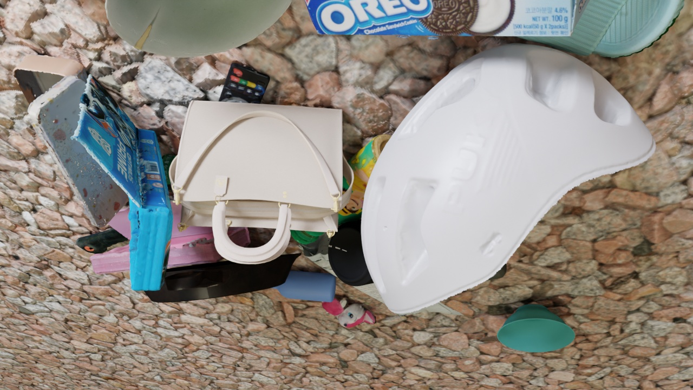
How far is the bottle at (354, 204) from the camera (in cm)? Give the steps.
Edges: (390, 135), (300, 244)
True size ≈ 18.4 cm
Apparent size = √((390 - 300)² + (244 - 135)²) = 141 px
Focal length ≈ 500 px
Distance = focal length · true size / apparent size = 500 · 18.4 / 141 = 65.2 cm
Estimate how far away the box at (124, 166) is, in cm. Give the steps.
Edges: (88, 76), (164, 268)
True size ≈ 22.6 cm
Apparent size = √((164 - 88)² + (268 - 76)²) = 206 px
Distance = focal length · true size / apparent size = 500 · 22.6 / 206 = 54.9 cm
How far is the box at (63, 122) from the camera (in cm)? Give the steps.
Edges: (43, 56), (103, 227)
True size ≈ 23.3 cm
Apparent size = √((103 - 43)² + (227 - 56)²) = 181 px
Distance = focal length · true size / apparent size = 500 · 23.3 / 181 = 64.4 cm
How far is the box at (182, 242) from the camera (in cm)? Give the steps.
Edges: (90, 256), (249, 241)
True size ≈ 23.5 cm
Apparent size = √((249 - 90)² + (256 - 241)²) = 160 px
Distance = focal length · true size / apparent size = 500 · 23.5 / 160 = 73.4 cm
